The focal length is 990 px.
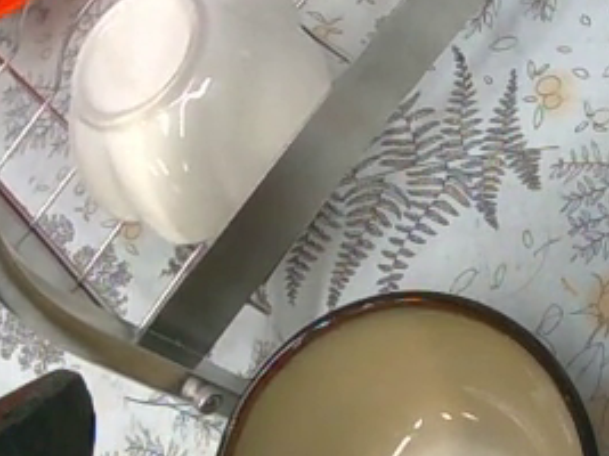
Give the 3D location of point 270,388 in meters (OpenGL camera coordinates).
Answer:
(-0.009, -0.047, -0.285)

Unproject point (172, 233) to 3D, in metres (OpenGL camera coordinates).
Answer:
(-0.042, -0.002, -0.322)

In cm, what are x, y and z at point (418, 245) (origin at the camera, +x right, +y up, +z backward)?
(4.1, -0.6, -34.7)

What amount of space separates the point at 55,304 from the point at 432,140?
165mm

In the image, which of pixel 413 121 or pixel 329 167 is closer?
pixel 329 167

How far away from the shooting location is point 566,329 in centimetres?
30.8

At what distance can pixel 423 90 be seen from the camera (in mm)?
371

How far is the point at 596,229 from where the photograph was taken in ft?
1.033

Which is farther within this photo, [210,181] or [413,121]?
[413,121]

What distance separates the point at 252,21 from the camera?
1.076 ft

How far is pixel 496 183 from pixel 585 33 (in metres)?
0.062

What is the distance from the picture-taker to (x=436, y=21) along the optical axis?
0.307 m

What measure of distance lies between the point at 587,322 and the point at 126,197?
0.494ft

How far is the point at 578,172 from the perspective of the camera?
1.069 feet

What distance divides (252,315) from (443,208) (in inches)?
3.27

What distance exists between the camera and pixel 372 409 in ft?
0.980

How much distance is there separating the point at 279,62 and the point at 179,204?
0.057m

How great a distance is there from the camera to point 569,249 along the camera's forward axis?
317 millimetres

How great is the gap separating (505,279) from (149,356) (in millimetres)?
121

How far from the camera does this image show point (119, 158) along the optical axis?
31.3 cm
